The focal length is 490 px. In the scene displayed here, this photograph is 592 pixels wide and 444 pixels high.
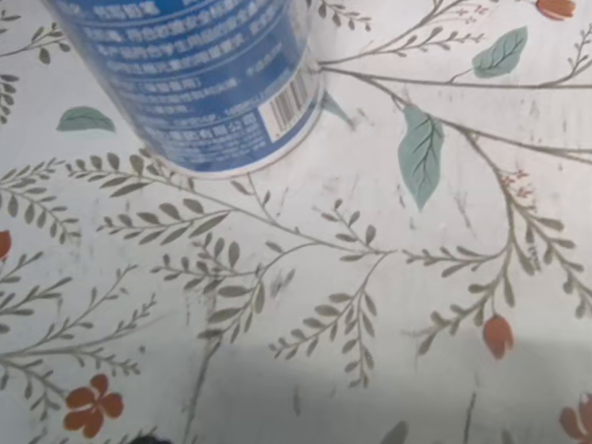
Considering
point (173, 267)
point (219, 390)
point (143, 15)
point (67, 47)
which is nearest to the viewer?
point (143, 15)

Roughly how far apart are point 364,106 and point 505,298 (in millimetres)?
81

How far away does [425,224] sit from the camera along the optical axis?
0.148 m

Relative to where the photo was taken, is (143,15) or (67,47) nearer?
(143,15)

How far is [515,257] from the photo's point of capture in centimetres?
13.6

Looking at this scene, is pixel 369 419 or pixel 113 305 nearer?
pixel 369 419

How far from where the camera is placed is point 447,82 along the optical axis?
172 mm

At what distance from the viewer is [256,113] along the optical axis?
5.95 inches

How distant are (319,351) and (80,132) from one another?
0.120m

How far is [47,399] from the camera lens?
5.96 inches

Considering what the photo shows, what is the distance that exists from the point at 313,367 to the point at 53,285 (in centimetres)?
8.4

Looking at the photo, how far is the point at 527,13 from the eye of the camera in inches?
7.06

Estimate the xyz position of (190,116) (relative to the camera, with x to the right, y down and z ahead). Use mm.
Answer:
(-28, -28, 147)

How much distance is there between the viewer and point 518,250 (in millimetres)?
136

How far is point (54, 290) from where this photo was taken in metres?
0.167

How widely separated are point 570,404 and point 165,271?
11.9 centimetres

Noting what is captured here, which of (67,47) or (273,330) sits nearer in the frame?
(273,330)

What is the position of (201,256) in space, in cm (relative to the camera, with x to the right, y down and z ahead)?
(-2.6, 0.9, 16.1)

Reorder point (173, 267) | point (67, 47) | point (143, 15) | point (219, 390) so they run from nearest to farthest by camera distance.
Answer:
point (143, 15), point (219, 390), point (173, 267), point (67, 47)

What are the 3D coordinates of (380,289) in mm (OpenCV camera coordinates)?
(25, 18, 142)

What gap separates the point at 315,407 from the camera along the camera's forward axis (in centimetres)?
13.2

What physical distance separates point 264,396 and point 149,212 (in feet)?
0.229

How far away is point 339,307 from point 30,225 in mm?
106
